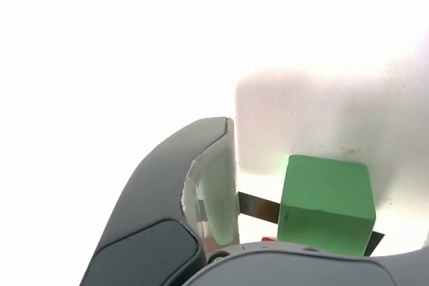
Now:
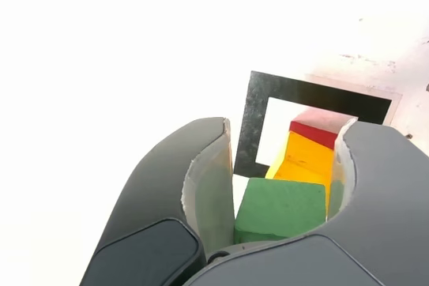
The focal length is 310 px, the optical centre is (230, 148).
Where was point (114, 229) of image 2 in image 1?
on the gripper
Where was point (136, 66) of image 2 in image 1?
[75, 160]
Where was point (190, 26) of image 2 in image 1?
[134, 130]
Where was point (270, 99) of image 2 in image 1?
[237, 214]
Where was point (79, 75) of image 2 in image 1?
[11, 159]
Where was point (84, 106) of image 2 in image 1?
[23, 188]
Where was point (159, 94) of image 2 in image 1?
[106, 190]
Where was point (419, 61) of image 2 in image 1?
[421, 203]
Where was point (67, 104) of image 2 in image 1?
[4, 184]
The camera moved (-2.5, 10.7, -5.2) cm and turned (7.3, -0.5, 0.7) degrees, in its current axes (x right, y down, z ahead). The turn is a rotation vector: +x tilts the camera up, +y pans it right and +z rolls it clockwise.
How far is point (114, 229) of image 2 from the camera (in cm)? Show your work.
Match in image 1: it moves with the camera, so can't triangulate
Depth ~ 7.2 cm
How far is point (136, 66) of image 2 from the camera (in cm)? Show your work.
Match in image 1: (75, 160)
Lens distortion: small
Corrected for the turn = (75, 160) rotated by (-7.3, 0.5, -0.7) degrees = (77, 202)
Parallax in y = 202 - 66 = 136 px
Pixels from centre = 202 - 148 = 54 px
Depth = (focal length * move down - pixels from centre * move ahead) / parallax = (310 * 10.7 - 54 * (-5.2)) / 136 = (3317 - (-280.8)) / 136 = 3597.8 / 136 = 26.5 cm
